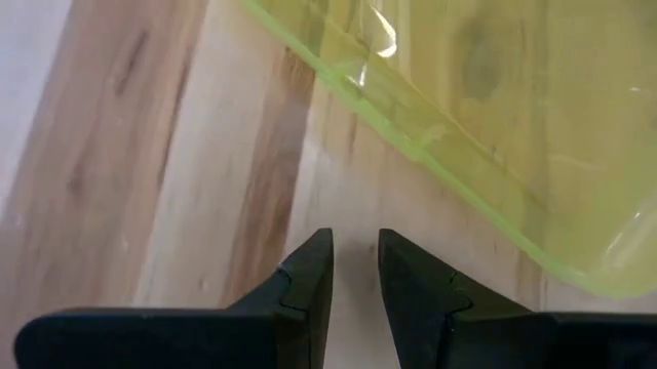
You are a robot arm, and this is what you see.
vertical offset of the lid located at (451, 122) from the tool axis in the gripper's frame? Up by 3.5 centimeters.
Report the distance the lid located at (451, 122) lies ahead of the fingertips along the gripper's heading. 3.1 centimeters.
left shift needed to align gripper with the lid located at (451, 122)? No.
